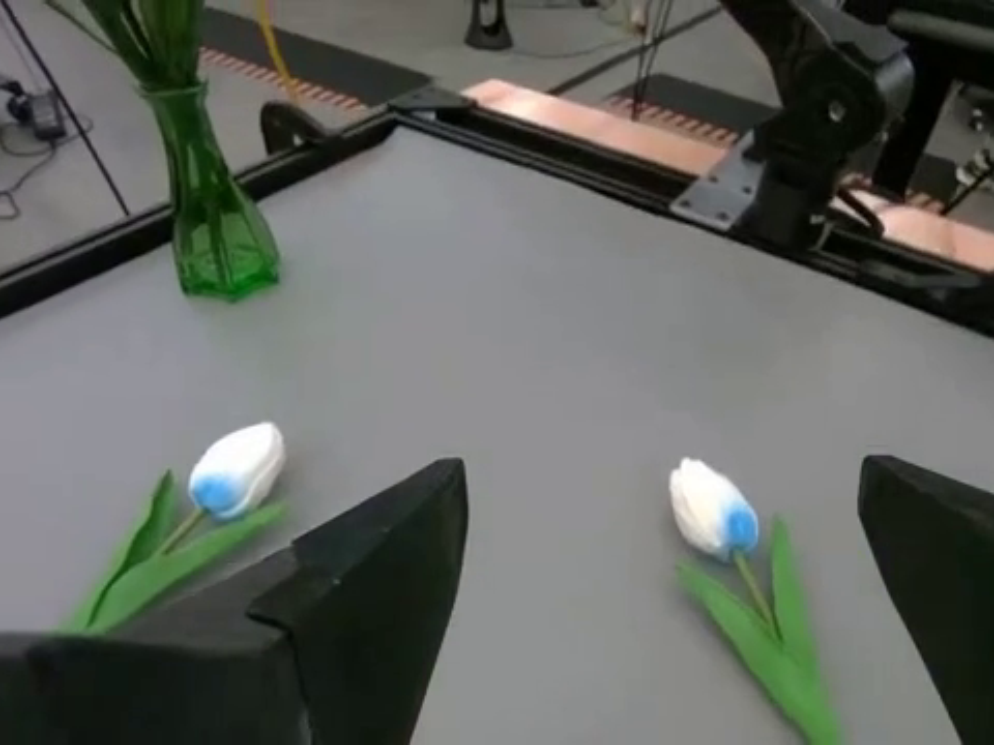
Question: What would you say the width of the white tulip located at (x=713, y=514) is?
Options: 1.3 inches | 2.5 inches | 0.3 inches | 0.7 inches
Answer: 1.3 inches

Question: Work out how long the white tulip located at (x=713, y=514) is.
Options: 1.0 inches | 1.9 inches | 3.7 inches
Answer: 1.9 inches

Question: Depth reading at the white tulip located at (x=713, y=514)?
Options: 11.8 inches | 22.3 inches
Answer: 11.8 inches

